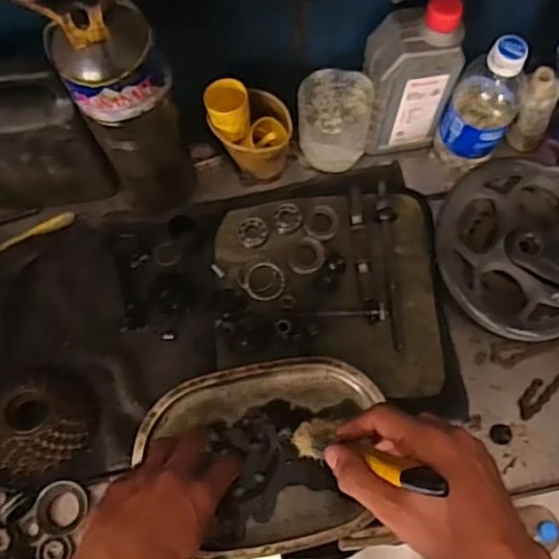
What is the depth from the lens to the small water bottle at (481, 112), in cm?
61.6
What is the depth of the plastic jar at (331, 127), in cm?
63.7
